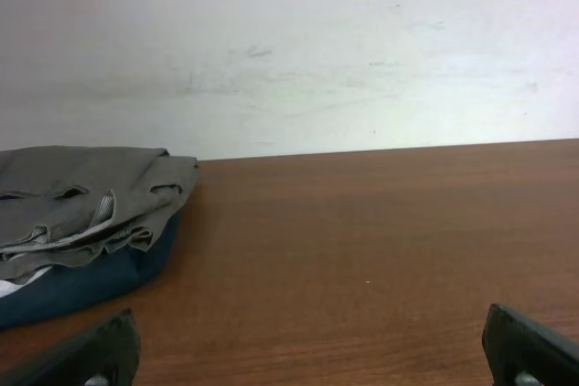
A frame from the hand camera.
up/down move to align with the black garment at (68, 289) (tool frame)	down 129 mm
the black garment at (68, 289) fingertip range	294 mm
